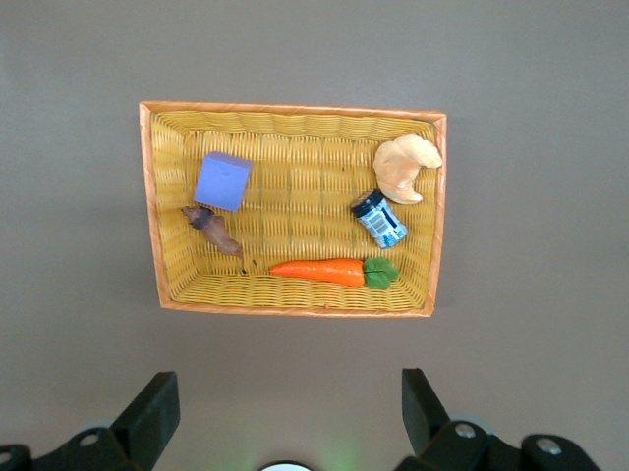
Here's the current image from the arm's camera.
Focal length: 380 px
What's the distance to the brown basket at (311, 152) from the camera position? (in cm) about 55.0 centimetres
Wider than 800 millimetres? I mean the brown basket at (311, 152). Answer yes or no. no
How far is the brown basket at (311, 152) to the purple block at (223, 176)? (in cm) about 13.4 centimetres
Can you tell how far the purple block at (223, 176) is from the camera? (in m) about 0.490 metres
